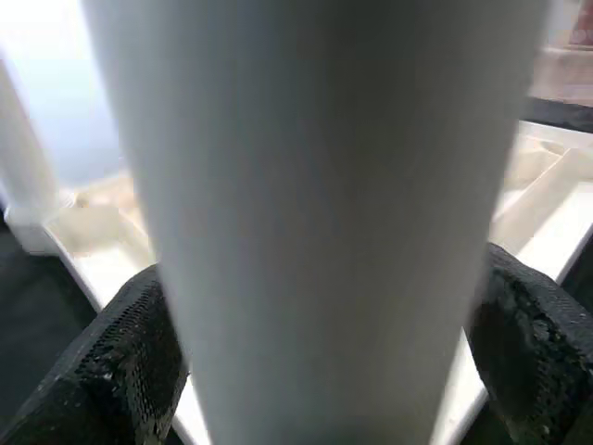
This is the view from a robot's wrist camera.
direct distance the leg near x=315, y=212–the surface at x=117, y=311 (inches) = 1.6
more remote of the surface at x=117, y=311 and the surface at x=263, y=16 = surface at x=117, y=311
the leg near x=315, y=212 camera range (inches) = 2.0
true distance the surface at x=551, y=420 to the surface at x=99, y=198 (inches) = 13.1
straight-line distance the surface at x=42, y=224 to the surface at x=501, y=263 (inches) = 12.5
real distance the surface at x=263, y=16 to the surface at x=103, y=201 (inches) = 12.4
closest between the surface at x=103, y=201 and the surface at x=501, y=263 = surface at x=501, y=263
